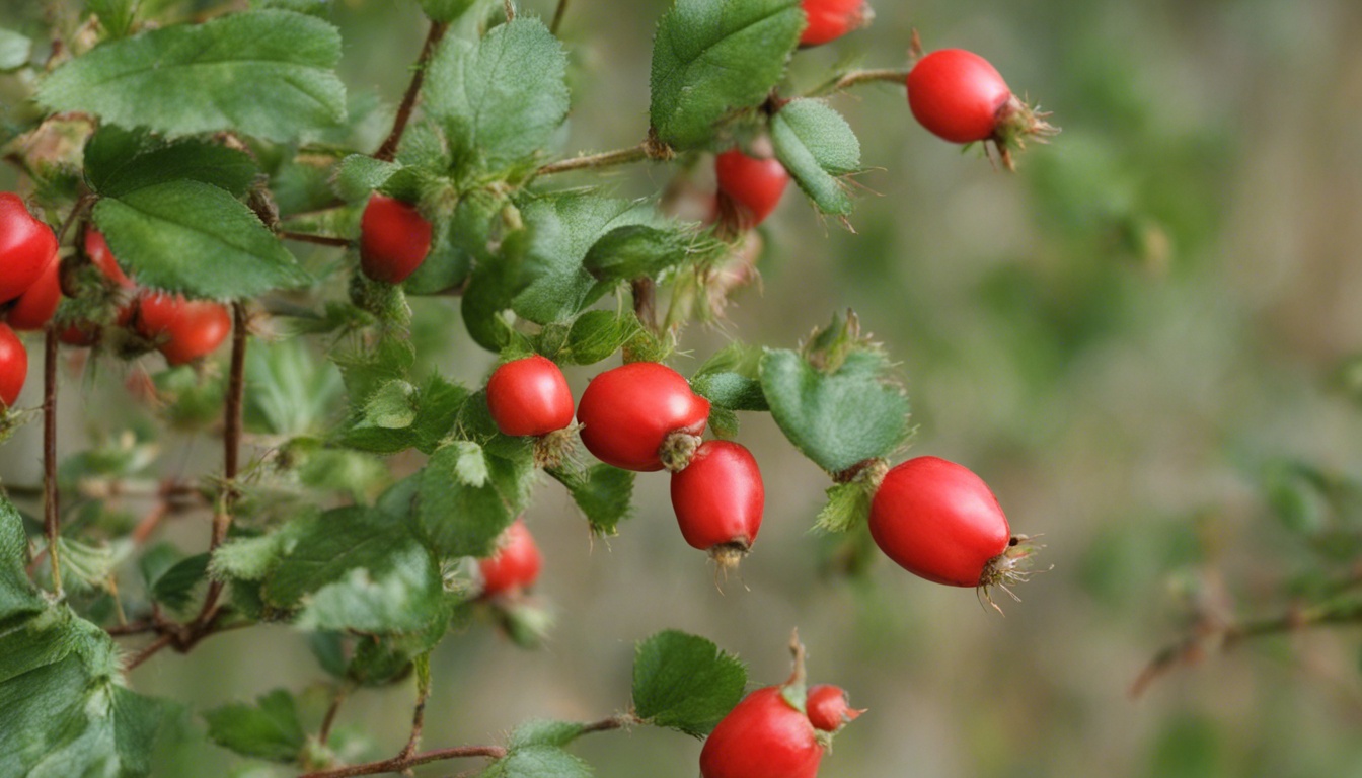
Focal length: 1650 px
Where along the depth axis is the surface at (390, 177), counting from the camera? No need to be exact.

190 mm.

How far is the green leaf @ (211, 76) from me, looking through this camera? No need to be exact.

Depth: 183 mm.

Let me know the depth of the red rose hip @ (942, 525). No need to be exact.

I'd estimate 197 mm.

i need the depth for the thin branch @ (51, 449)
No need to be exact.

About 211 mm.

Guess how far the reddish stem @ (410, 94) is from the lens. No need to be exact.

The camera is 204 mm from the reddish stem @ (410, 94).

